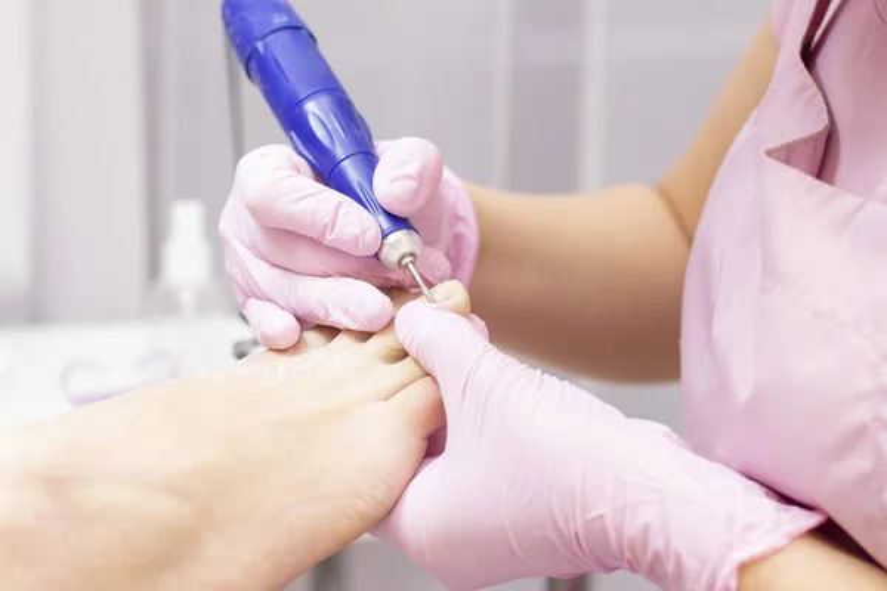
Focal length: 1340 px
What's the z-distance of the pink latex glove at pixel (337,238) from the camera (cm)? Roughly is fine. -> About 60 cm.
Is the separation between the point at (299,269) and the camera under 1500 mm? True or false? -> True.
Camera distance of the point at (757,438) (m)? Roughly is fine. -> About 0.53 m.
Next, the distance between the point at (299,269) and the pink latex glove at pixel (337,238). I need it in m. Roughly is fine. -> About 0.04 m.
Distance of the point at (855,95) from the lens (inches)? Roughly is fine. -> About 22 in.
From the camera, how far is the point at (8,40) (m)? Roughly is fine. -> About 0.83 m.
